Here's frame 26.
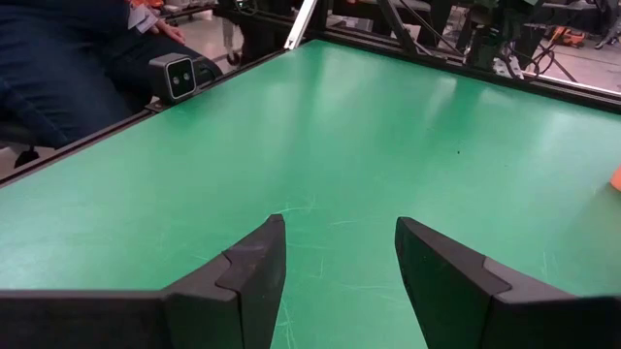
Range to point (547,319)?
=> 4.5 cm.
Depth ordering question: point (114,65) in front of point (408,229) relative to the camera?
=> No.
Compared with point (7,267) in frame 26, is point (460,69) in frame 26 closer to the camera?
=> No.
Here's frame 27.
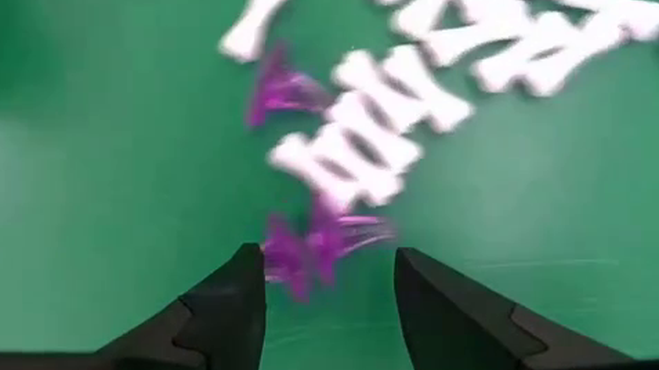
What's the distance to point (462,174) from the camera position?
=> 12.0 cm.
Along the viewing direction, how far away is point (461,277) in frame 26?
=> 6.6 cm.
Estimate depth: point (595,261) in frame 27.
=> 12.0 cm.
